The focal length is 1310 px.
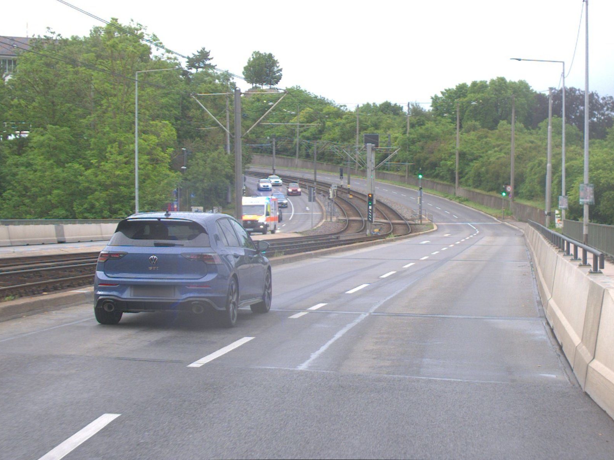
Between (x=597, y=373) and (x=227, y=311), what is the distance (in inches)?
221

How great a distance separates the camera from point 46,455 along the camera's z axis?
7975mm

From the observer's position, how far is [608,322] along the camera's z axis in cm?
1137

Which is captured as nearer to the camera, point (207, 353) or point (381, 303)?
point (207, 353)

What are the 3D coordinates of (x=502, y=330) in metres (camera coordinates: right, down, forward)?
(2.51, 1.28, 16.85)

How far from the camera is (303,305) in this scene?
66.5 feet

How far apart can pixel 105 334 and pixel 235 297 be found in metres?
1.76

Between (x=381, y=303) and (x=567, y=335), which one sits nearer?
(x=567, y=335)

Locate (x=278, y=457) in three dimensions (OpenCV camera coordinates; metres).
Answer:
(-0.18, 1.40, 8.14)

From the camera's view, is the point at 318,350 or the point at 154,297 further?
the point at 154,297

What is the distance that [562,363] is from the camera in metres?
13.5

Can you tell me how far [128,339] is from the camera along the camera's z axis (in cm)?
1472

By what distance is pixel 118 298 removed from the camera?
15308 mm

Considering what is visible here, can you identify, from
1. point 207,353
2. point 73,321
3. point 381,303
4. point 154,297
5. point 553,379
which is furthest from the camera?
point 381,303

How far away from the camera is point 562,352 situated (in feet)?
47.1

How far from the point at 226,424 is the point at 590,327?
5.18 m

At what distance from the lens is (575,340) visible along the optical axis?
47.7 ft

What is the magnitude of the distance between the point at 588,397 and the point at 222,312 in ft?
18.3

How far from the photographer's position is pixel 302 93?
51.5 metres

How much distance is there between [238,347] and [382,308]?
6.34 meters

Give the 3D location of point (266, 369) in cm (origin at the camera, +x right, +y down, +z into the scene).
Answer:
(-37, 129, 1225)

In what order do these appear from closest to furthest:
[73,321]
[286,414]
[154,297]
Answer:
[286,414] < [154,297] < [73,321]

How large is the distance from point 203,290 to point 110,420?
611cm
